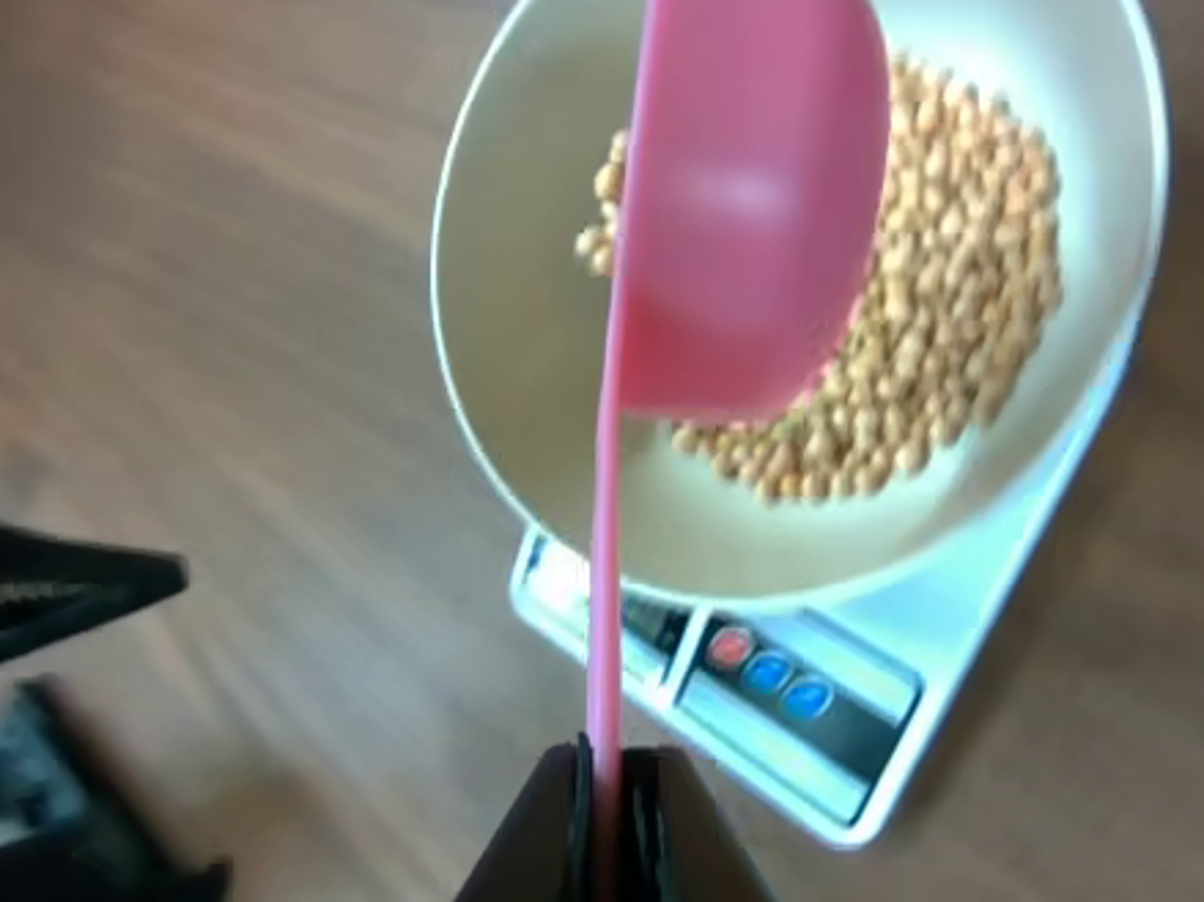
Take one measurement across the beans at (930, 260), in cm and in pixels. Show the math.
Real size ≈ 10.8 cm
Edge pixels: (787, 503), (1014, 118)
Size in the image = √((1014 − 787)² + (503 − 118)²) = 447 px
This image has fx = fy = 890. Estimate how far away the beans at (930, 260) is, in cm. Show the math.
Depth = focal length × real size / size in the image = 890 × 10.8 / 447 = 21.5 cm
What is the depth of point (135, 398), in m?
0.506
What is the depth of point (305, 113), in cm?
42.6
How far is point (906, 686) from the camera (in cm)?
24.6
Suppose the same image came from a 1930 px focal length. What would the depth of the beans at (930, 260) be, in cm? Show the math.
Depth = focal length × real size / size in the image = 1930 × 10.8 / 447 = 46.6 cm
